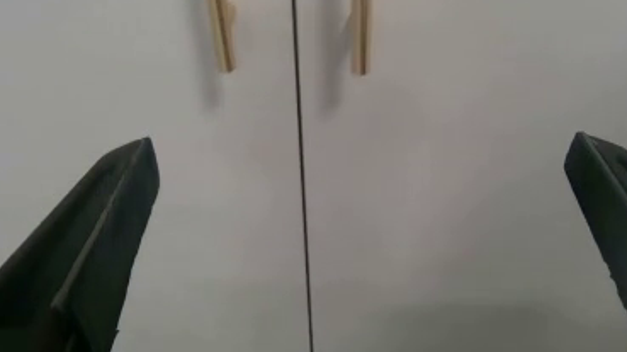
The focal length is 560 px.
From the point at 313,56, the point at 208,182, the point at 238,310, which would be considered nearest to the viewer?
the point at 313,56

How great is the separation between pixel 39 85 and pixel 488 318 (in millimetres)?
456

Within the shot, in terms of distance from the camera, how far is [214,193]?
435 millimetres

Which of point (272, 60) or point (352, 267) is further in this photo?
point (352, 267)

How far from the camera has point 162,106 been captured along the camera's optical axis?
378 millimetres

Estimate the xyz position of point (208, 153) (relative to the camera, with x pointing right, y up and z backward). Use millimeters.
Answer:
(-77, 16, -407)

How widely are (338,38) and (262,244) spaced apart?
0.208m

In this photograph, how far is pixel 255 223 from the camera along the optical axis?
45.9 centimetres

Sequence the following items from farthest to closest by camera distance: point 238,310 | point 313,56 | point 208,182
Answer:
point 238,310, point 208,182, point 313,56

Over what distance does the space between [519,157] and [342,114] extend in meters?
0.138

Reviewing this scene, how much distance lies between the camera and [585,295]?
52.2 cm

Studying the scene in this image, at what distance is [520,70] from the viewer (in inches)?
13.94

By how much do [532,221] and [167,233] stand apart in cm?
30.8

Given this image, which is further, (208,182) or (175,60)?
(208,182)

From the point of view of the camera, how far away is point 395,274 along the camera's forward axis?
1.656 feet

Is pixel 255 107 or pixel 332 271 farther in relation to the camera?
pixel 332 271

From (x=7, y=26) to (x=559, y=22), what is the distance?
0.339 meters

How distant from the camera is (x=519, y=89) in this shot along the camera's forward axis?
14.34 inches

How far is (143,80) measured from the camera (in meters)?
0.365

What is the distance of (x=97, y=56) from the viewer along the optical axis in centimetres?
35.3

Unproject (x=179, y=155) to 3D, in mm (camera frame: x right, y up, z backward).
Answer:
(-99, 15, -409)

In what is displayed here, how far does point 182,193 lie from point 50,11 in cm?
16.3

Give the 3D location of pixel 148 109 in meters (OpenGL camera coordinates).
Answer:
(-0.113, 0.046, -0.381)
